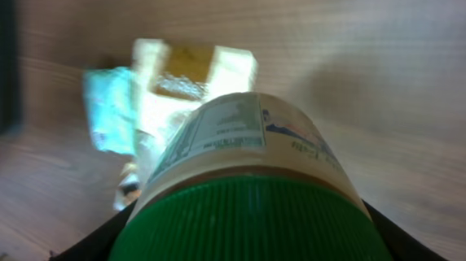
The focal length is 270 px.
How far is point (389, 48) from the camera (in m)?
0.24
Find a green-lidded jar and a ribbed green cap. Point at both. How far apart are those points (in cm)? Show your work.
Green-lidded jar: pixel (248, 198), depth ≈ 5.7 cm
Ribbed green cap: pixel (245, 217), depth ≈ 5.3 cm
Difference across the image ≈ 0.3 cm
Depth difference = 5.7 - 5.3 = 0.4 cm
Distance = √(difference across the image² + depth difference²) = √(0.3² + 0.4²) = 0.5 cm
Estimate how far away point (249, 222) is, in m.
0.05
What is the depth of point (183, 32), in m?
0.32
